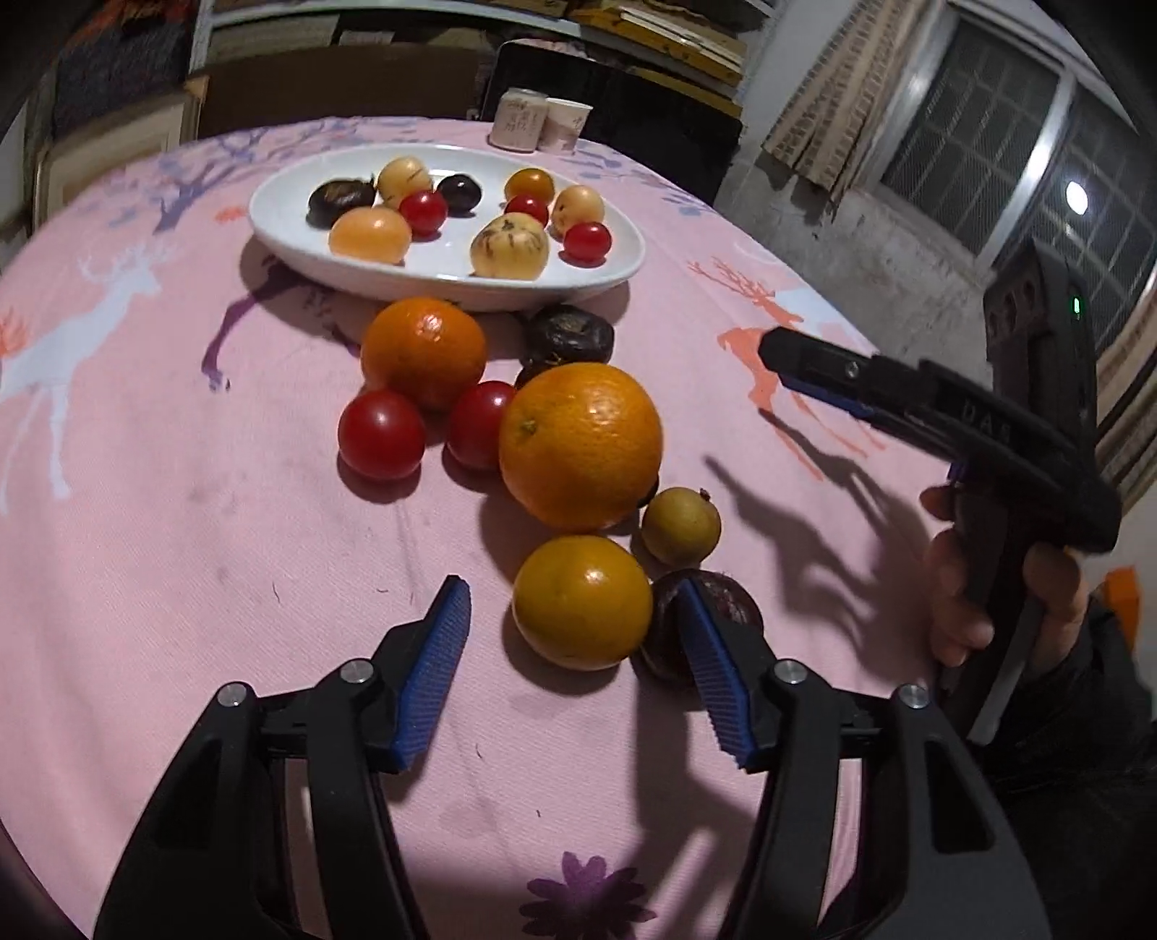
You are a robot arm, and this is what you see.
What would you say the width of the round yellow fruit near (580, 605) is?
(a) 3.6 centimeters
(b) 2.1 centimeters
(a) 3.6 centimeters
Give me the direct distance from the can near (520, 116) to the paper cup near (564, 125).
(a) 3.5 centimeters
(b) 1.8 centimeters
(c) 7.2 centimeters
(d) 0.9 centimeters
(c) 7.2 centimeters
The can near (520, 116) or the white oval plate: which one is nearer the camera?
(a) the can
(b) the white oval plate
(b) the white oval plate
